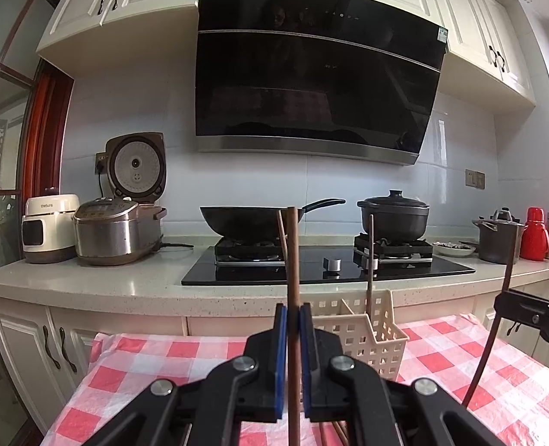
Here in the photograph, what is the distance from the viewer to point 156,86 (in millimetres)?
973

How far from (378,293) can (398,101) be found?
0.834 m

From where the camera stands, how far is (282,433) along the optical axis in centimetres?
24.4

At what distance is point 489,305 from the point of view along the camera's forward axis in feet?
1.886

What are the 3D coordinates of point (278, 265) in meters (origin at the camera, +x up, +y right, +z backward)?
(-0.112, 0.010, -0.698)

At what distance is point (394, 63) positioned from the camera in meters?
0.776

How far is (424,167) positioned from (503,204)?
2.118ft

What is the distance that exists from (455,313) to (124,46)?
58.61 inches

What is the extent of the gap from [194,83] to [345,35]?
0.635 metres

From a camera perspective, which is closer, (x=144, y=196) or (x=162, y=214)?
(x=162, y=214)

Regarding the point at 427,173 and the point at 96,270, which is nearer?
the point at 96,270

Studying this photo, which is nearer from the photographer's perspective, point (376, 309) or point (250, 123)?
point (376, 309)

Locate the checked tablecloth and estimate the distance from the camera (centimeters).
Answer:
[135,377], 33.2 centimeters

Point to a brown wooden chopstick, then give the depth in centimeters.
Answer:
[293, 415], 9.7 centimeters

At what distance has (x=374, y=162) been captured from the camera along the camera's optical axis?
1102 mm

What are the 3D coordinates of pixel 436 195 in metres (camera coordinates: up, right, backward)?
(0.152, 0.802, -1.151)

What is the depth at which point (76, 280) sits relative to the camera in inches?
20.45

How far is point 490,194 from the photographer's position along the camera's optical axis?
119.0 cm

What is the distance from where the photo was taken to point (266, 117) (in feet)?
2.931
